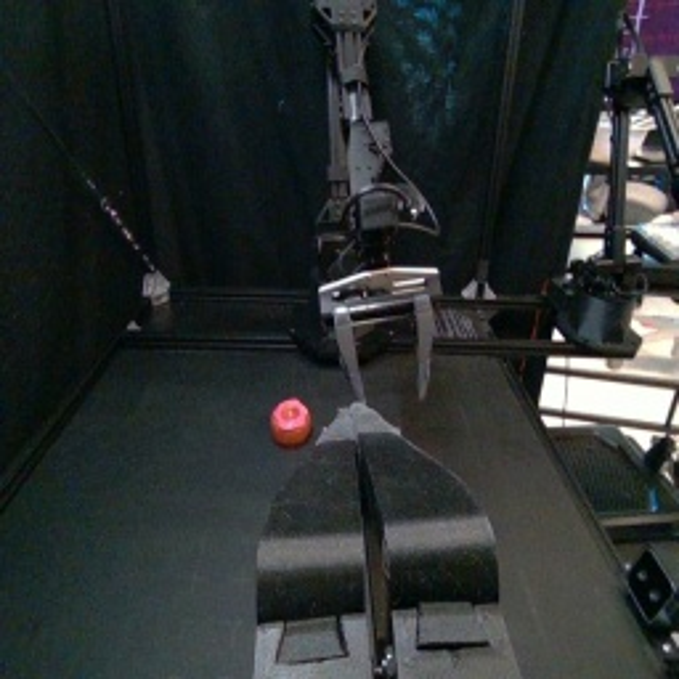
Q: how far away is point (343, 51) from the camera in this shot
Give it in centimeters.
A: 69.4 centimeters or so.
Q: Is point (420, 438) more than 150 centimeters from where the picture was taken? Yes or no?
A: No
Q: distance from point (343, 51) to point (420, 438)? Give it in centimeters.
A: Around 50.3 centimeters, point to point.
